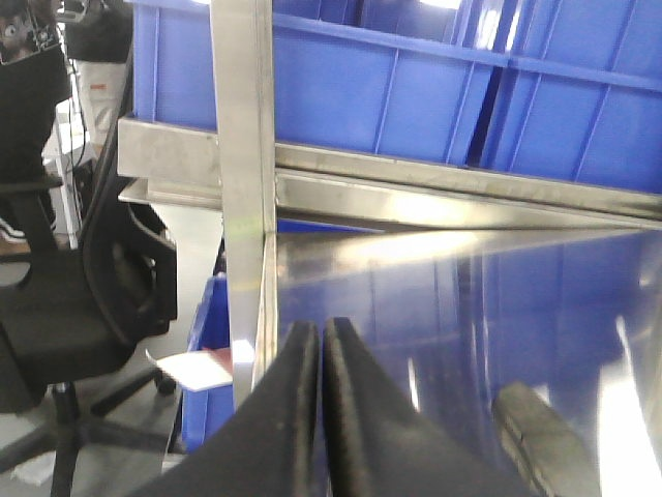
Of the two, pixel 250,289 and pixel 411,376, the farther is pixel 250,289.
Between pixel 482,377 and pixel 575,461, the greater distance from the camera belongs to pixel 482,377.
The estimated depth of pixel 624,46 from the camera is 67.3 cm.
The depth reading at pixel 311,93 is 65.6 cm.
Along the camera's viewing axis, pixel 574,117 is 70.8 cm out.
